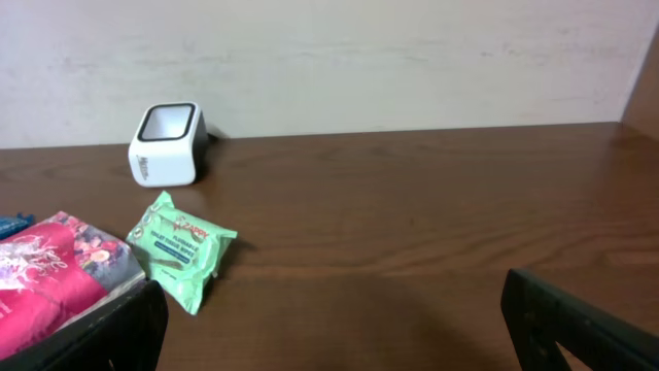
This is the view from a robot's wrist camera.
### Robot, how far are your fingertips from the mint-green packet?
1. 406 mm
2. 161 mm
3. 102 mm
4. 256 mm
4.

